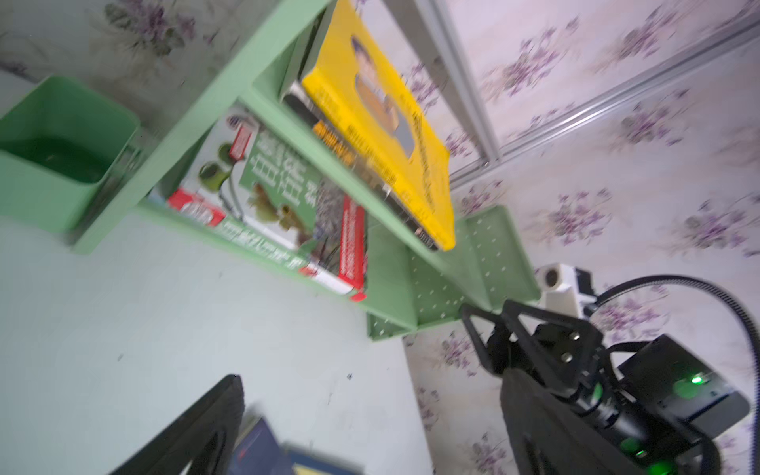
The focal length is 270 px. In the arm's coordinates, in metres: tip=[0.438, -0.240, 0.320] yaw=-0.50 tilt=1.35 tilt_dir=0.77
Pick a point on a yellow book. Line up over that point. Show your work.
Yellow book: at (354, 86)
Going straight down, the gripper lands at: (94, 448)
Gap right in the picture ≈ -0.030 m (as if seen from straight overhead; perspective puts the point's pixel right of the landing spot)
Gap up in the picture ≈ 0.183 m
Picture right, in the arm's axes = (cos(yaw), sin(yaw)) = (cos(-0.50), sin(-0.50)) = (0.878, -0.479)
Picture up, in the arm's axes = (-sin(yaw), cos(yaw)) = (0.479, 0.878)
Move = gap right × picture right + gap up × picture up = -0.030 × (0.878, -0.479) + 0.183 × (0.479, 0.878) = (0.061, 0.175) m
Target = tip + move = (0.438, -0.240) + (0.061, 0.175) = (0.499, -0.065) m
Length of the move = √(0.061² + 0.175²) = 0.185 m
Lined up before moving (within 0.02 m)? 0.185 ≥ 0.02, so no
